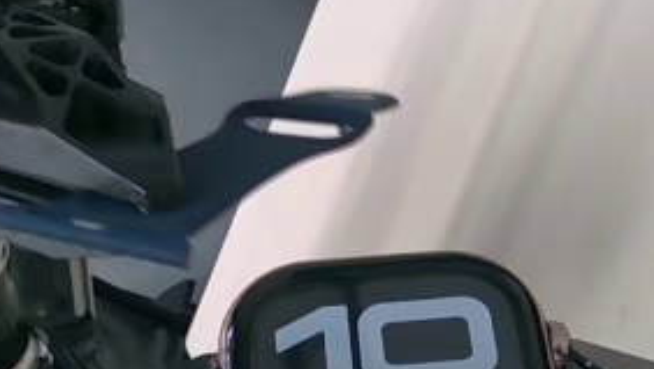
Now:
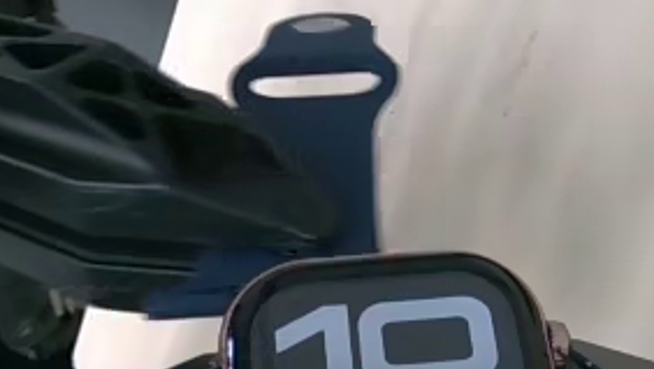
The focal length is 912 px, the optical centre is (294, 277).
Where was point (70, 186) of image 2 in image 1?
moved
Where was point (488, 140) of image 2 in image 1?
out of view
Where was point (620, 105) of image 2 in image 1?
out of view
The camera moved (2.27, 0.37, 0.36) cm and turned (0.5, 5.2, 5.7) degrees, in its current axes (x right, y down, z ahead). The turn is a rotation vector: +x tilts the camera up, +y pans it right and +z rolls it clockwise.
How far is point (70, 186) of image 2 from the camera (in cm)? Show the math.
Match in image 1: it moved, so can't triangulate
Depth ≈ 10.6 cm
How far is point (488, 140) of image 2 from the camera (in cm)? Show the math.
Match in image 1: out of view, so can't triangulate
Depth ≈ 23.6 cm
